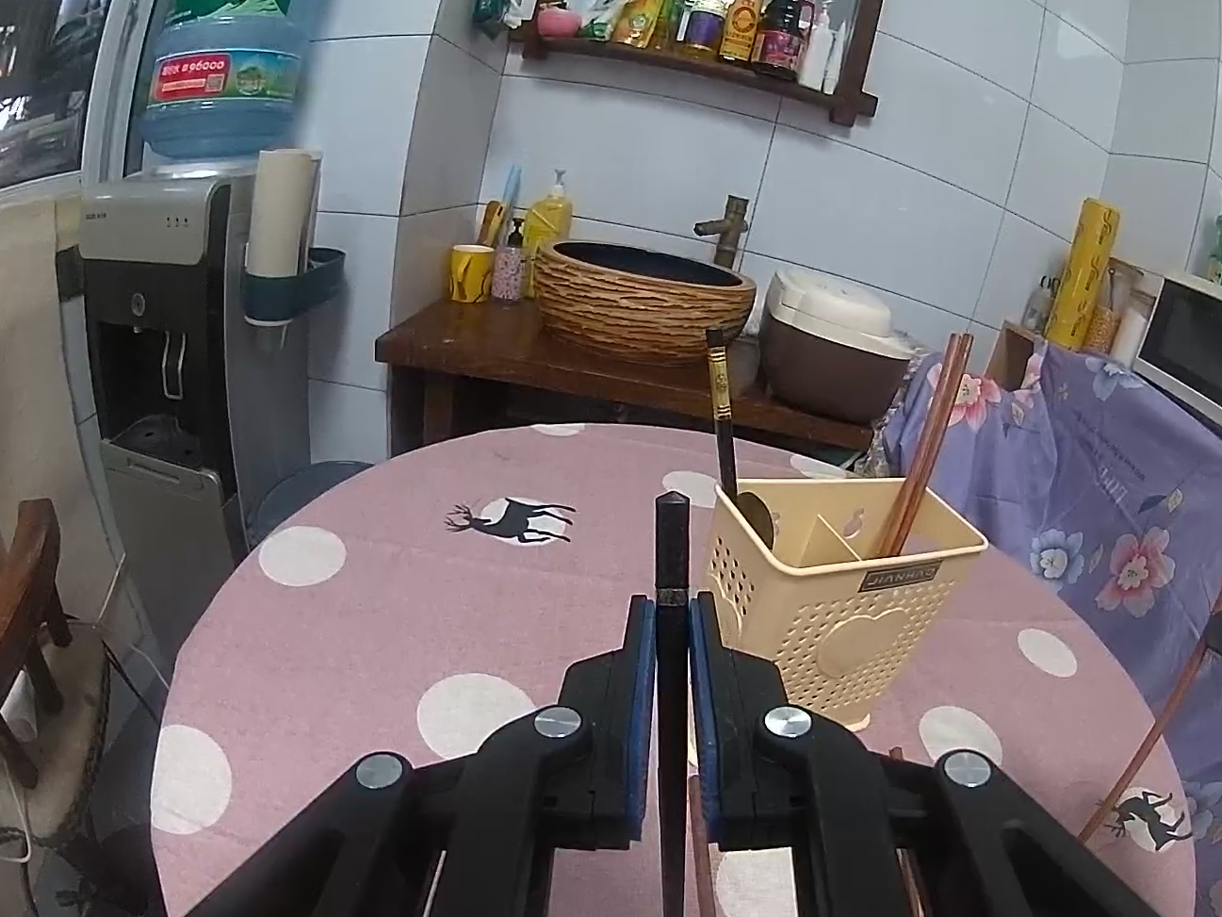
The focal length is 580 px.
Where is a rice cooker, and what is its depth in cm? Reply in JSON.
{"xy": [836, 356], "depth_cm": 79.2}
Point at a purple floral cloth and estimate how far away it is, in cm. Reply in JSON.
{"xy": [1082, 471], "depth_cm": 91.5}
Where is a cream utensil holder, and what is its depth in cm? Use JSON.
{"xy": [840, 620], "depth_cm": 25.5}
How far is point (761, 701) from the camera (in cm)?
8.4
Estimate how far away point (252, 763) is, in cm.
21.3
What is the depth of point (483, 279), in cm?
104.3
